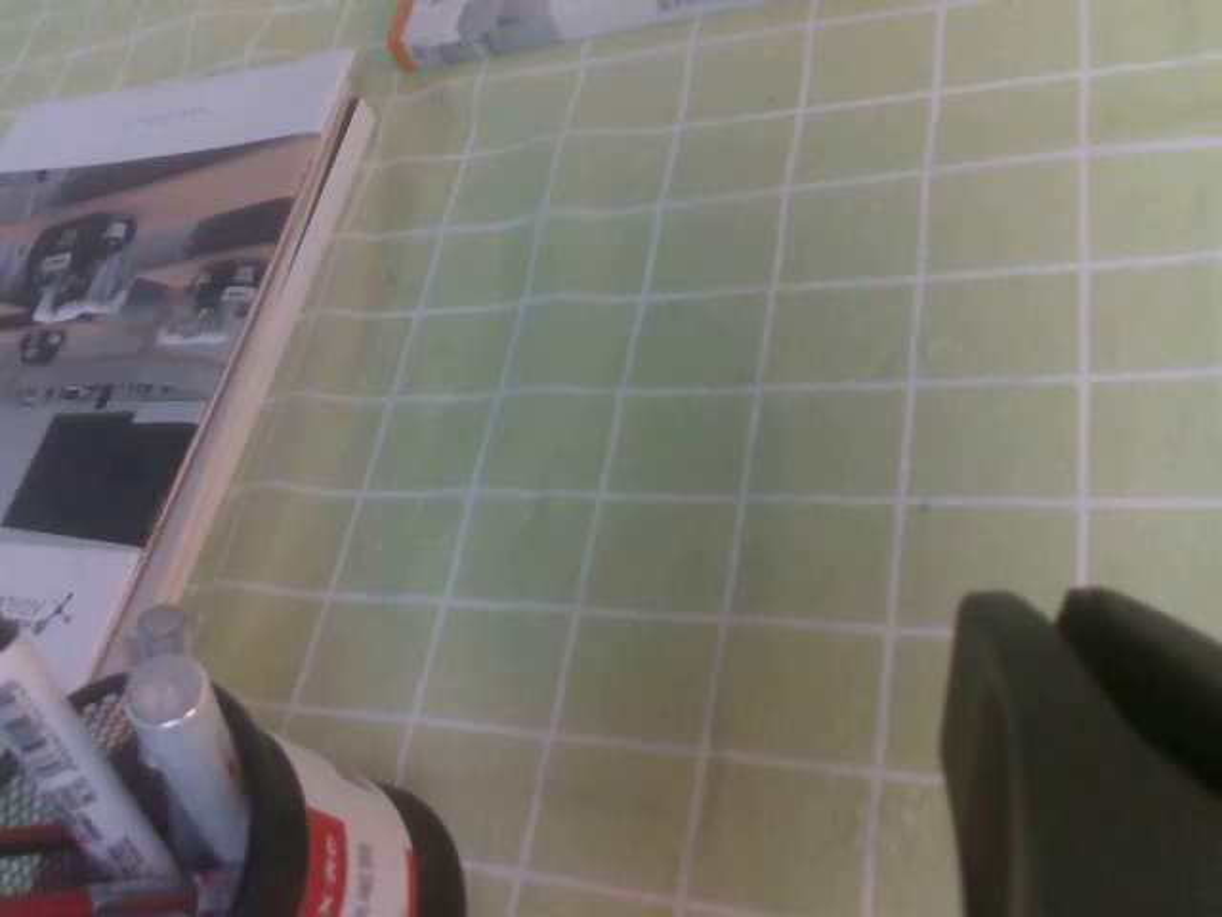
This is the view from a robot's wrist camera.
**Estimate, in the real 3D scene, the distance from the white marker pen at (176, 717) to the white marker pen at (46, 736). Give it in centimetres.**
Approximately 4.2 cm.

